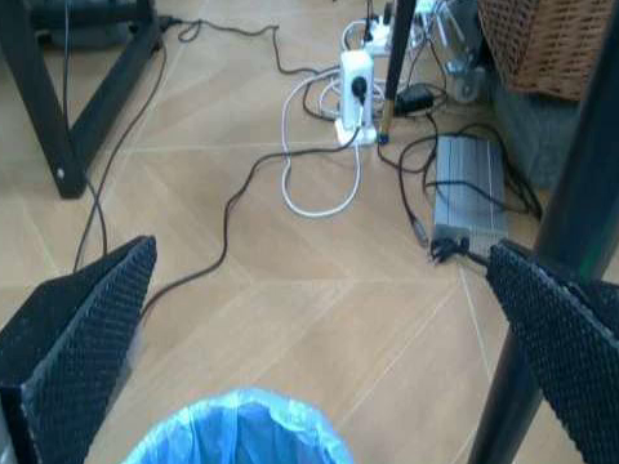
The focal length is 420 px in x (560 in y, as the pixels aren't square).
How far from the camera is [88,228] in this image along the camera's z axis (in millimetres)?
923

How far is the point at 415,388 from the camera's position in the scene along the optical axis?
0.655m

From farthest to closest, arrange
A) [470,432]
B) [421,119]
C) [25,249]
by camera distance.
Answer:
[421,119] > [25,249] > [470,432]

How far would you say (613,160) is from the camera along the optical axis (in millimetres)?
257

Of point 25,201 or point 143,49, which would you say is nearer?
point 25,201

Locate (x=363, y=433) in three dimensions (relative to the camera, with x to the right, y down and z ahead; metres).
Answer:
(0.078, 0.222, 0.612)

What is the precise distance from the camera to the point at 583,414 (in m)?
0.093

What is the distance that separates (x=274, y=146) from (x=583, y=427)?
102.8cm

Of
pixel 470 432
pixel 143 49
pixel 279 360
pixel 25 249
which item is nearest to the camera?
pixel 470 432

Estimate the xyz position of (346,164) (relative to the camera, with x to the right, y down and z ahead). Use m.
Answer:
(0.089, -0.123, 1.027)

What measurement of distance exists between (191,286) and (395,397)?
1.345 ft

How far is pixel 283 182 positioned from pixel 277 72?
1.534 ft

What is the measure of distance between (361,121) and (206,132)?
427 mm

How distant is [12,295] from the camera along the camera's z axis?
80.5 cm

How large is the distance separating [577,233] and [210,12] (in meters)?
1.722

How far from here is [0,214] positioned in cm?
97.0

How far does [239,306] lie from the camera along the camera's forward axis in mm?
772

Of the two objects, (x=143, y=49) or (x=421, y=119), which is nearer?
(x=421, y=119)

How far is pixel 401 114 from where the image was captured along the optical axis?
1.161 metres

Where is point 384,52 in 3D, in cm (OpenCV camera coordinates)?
(24.6, -44.1, 139.3)

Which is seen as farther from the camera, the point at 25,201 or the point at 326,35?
the point at 326,35

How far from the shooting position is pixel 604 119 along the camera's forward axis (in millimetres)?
252

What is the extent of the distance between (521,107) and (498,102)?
14.3cm
